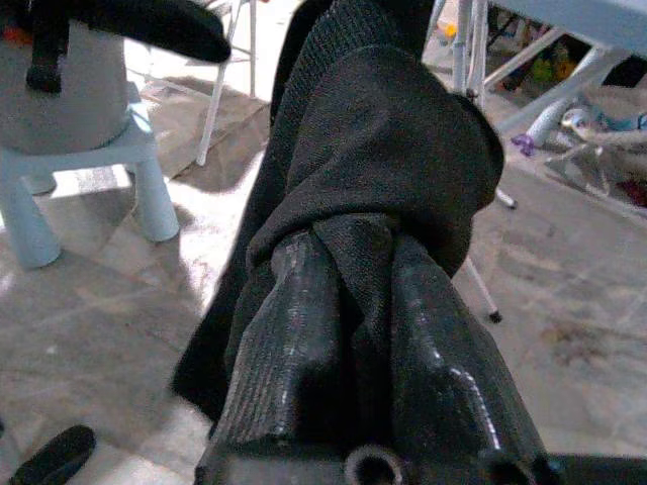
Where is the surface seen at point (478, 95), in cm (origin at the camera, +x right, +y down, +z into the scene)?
(35.1, -32.4, 93.0)

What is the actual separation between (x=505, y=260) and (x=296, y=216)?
4.063 feet

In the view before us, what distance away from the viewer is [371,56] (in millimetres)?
113

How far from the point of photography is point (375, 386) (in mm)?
66

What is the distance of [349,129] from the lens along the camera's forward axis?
0.336 feet

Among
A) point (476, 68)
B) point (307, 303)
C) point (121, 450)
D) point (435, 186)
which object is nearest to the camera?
point (307, 303)

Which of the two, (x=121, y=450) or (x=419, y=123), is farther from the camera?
(x=121, y=450)

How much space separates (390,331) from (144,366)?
0.874 m

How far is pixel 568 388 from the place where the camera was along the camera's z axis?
0.973 m

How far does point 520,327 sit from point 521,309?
0.061 m

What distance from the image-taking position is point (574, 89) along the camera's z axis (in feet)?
2.289

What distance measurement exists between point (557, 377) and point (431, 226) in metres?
1.095

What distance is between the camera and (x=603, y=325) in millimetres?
1126

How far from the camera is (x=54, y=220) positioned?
3.212ft

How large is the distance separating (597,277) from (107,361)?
133.4 cm

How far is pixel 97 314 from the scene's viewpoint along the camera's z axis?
0.868m

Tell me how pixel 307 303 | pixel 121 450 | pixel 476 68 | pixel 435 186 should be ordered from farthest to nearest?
pixel 476 68 → pixel 121 450 → pixel 435 186 → pixel 307 303

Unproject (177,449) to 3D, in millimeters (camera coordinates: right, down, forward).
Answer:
(-264, 381, 746)

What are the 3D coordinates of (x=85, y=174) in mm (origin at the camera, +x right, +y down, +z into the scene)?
(-626, -170, 1083)

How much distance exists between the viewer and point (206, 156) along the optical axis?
3.991ft

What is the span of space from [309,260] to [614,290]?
1447 mm

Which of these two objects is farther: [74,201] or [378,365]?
[74,201]
